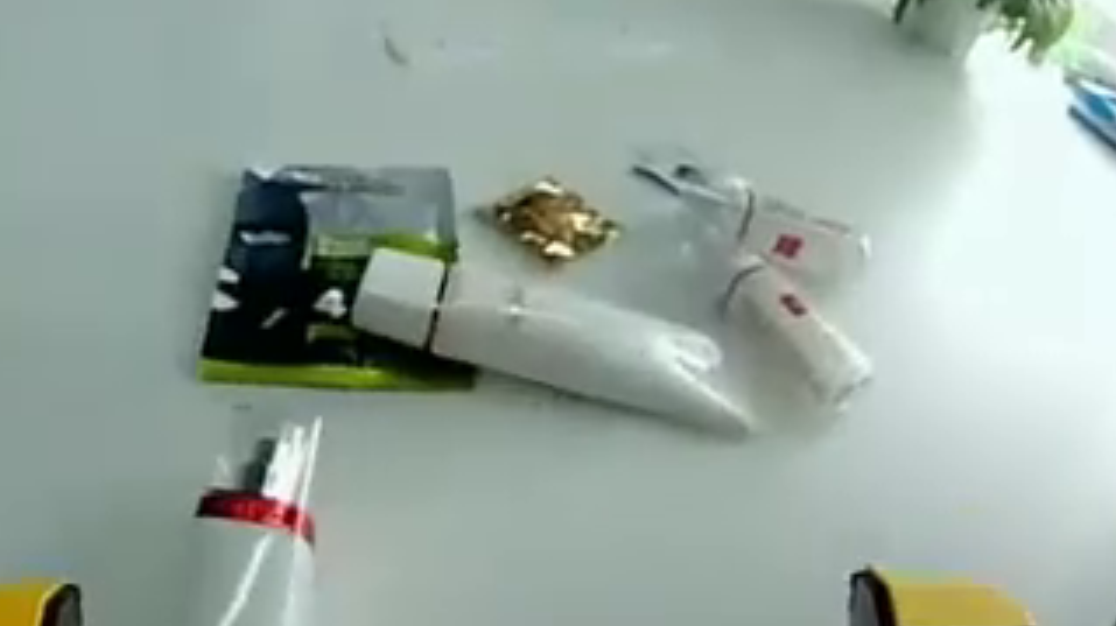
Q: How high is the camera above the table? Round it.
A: 24 cm
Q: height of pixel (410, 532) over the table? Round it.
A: 0 cm
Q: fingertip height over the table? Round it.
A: 12 cm
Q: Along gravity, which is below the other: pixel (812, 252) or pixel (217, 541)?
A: pixel (812, 252)
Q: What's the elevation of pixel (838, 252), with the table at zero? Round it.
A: 2 cm
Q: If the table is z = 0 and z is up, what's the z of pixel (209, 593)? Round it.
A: 3 cm
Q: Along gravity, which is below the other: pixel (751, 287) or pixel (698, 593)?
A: pixel (698, 593)
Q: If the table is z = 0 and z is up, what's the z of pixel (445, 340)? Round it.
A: 2 cm
